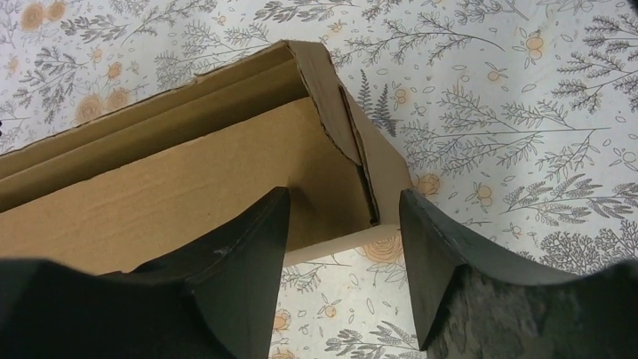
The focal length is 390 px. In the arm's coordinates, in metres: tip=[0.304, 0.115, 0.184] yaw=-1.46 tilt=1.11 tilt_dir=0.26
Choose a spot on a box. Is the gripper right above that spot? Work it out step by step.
Box: pixel (102, 196)
Where the gripper would land: (344, 197)
Error right in the picture ≈ -0.117 m
Error up in the picture ≈ 0.003 m
Picture right, in the arm's axes = (cos(yaw), sin(yaw)) = (cos(-1.46), sin(-1.46)) = (0.111, -0.994)
Picture up, in the arm's axes = (-sin(yaw), cos(yaw)) = (0.994, 0.111)
Move = error right · picture right + error up · picture up = -0.117 · (0.111, -0.994) + 0.003 · (0.994, 0.111) = (-0.010, 0.117) m
New position = tip + move = (0.304, 0.115) + (-0.010, 0.117) = (0.294, 0.232) m
Distance to move = √((-0.010)² + 0.117²) = 0.117 m
Lined up (within 0.02 m)? 0.117 ≥ 0.02, so no
